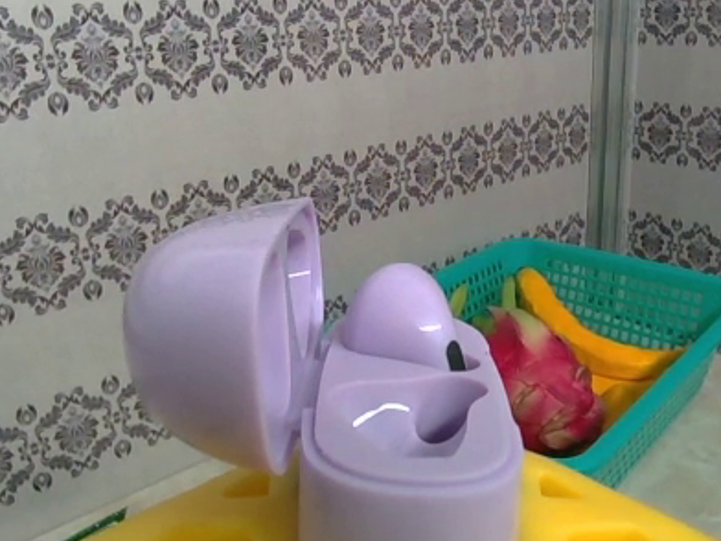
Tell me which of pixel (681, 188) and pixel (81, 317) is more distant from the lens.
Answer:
pixel (681, 188)
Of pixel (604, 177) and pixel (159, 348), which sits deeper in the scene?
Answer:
pixel (604, 177)
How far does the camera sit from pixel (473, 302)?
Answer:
about 28.5 inches
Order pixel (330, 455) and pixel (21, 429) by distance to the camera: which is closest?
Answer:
pixel (330, 455)
